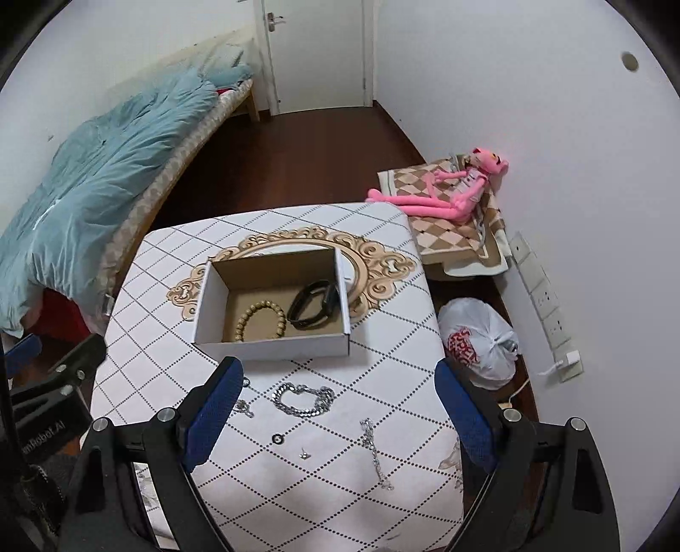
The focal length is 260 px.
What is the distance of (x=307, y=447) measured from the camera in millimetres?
261

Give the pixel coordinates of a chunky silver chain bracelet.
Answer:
(304, 399)

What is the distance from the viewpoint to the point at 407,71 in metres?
1.116

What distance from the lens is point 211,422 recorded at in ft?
0.247

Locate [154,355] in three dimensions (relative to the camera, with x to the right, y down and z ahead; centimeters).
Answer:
(-28.8, 10.4, 32.5)

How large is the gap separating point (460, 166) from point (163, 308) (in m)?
0.993

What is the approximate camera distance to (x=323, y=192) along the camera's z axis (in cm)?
123.1

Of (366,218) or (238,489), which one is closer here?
(238,489)

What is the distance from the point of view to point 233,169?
56.18 inches

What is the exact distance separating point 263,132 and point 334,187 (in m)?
1.055

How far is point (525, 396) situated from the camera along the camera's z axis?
59.4cm

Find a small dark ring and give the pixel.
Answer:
(277, 440)

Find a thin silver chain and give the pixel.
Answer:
[376,454]

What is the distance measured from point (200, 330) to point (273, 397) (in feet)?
0.393

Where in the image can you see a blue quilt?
(98,182)

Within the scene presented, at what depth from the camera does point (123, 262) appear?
0.525 meters

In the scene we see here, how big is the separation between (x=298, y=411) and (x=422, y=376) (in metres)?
0.157

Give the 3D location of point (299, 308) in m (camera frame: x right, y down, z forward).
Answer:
(-0.053, 0.027, 0.359)

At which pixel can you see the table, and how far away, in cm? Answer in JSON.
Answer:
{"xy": [170, 263], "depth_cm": 42.6}

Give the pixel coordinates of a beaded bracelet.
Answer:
(259,321)

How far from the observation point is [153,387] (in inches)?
11.66

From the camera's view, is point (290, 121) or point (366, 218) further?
point (290, 121)

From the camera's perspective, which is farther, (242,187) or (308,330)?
(242,187)
